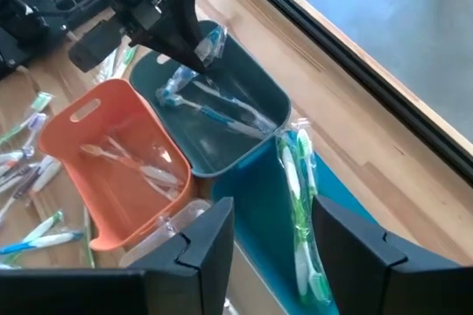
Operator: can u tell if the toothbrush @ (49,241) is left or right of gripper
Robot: left
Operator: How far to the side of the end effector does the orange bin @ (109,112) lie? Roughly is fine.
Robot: left 9 inches
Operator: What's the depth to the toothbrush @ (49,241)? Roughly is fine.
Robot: 16 inches
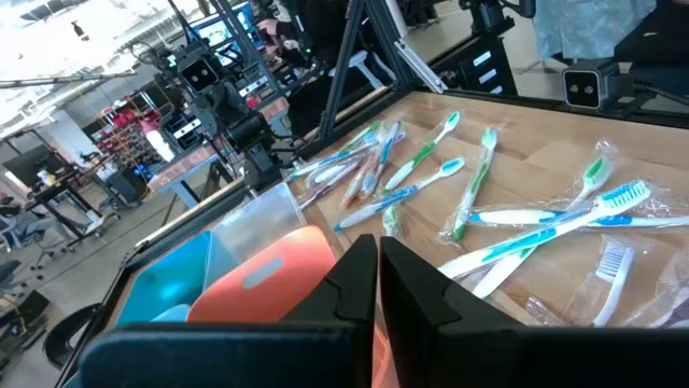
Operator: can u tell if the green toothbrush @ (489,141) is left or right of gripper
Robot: right
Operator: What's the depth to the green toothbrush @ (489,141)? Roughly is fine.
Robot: 17 inches
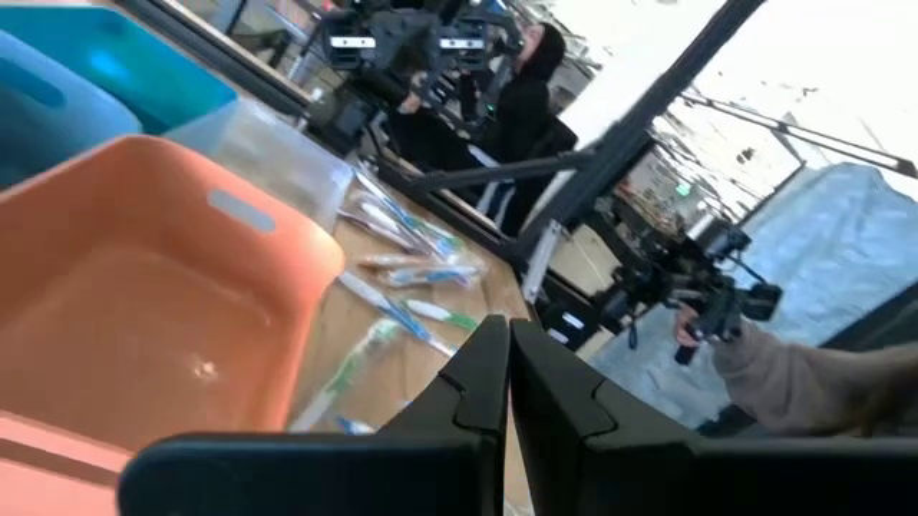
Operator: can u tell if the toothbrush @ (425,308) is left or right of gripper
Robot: left
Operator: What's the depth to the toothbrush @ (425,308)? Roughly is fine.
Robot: 20 inches
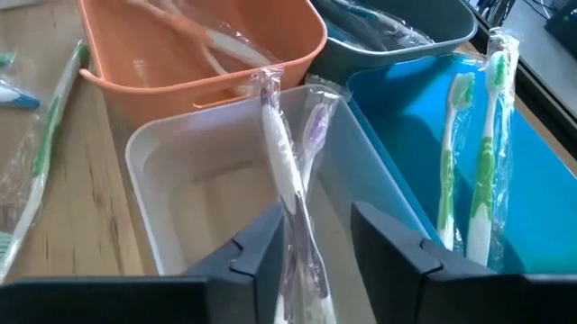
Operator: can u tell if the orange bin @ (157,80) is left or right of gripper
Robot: left
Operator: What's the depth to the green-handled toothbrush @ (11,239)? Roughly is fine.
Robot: 6 inches
